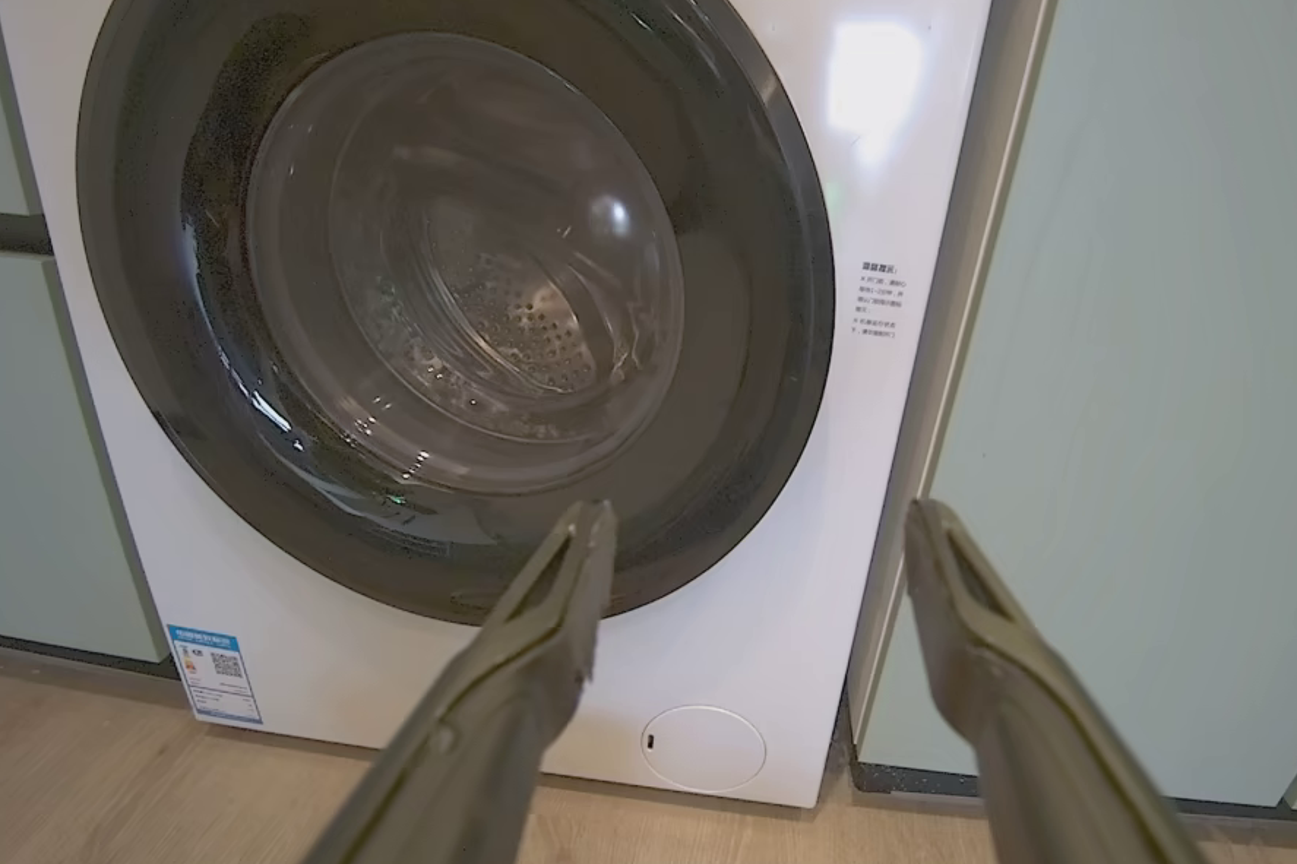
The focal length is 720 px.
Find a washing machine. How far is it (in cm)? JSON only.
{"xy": [492, 139], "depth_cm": 45.7}
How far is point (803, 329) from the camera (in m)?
0.445
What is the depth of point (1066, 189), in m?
0.456
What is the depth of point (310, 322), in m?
0.507
